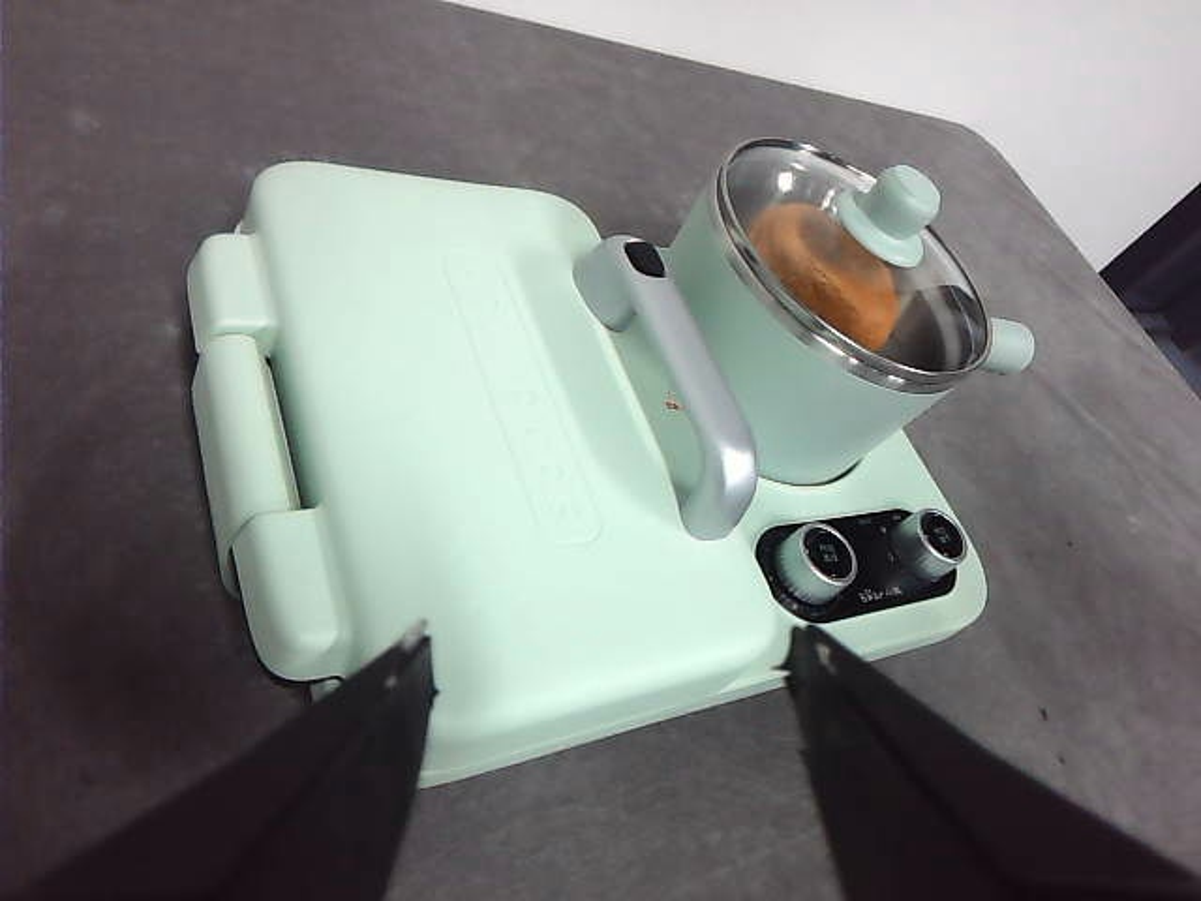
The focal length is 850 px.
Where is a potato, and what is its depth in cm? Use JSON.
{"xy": [820, 273], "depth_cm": 41.3}
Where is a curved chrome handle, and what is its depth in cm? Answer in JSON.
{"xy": [689, 402], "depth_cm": 33.4}
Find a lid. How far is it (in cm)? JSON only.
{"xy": [854, 259], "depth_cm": 40.8}
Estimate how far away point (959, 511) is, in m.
0.59
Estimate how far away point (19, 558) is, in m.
0.31
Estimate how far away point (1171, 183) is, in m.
1.38
